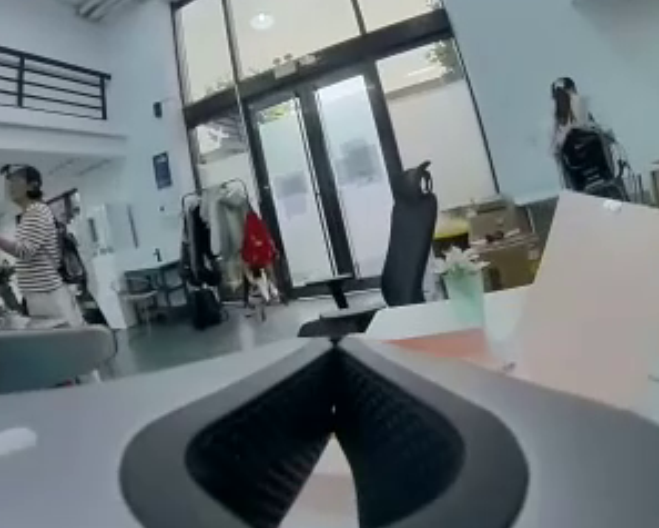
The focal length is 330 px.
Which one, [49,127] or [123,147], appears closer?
[49,127]

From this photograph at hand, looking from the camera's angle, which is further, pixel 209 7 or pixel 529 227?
pixel 209 7

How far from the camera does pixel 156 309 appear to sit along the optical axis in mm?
3946

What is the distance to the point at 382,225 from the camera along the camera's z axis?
11.086ft

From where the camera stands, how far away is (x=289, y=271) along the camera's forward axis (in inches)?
150.79

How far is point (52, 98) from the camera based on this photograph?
3092 mm

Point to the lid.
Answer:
(609, 291)

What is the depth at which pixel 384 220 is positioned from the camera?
335.7 centimetres

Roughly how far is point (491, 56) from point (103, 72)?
4.99m

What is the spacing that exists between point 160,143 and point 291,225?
1.96m

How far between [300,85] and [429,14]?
5.129 ft

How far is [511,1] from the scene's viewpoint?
2.15 meters

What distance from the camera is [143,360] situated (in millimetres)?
2812

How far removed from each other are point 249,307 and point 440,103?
9.208 feet

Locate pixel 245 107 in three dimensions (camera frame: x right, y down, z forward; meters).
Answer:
(-0.998, -1.771, 3.497)

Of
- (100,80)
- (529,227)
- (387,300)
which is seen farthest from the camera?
(100,80)

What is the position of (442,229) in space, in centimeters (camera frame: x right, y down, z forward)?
(105.9, -29.6, 304.3)

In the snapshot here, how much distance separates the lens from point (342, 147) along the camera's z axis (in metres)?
3.31
